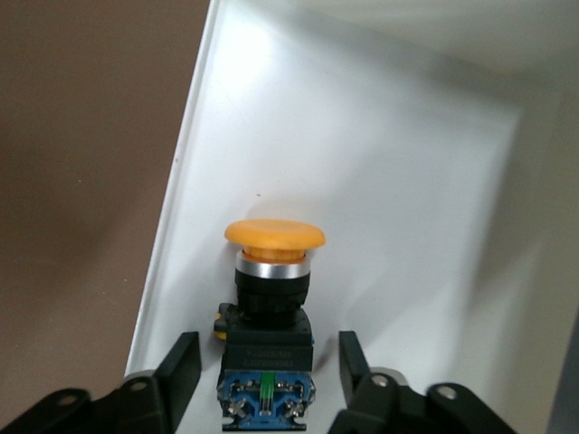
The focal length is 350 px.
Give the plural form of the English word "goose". Geese
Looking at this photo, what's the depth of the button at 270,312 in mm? The depth is 125 mm.
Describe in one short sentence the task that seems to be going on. A gripper appears to be picking up or placing a push button.
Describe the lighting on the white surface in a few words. Uneven, with a bright glare and soft shadows
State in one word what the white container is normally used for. Storage
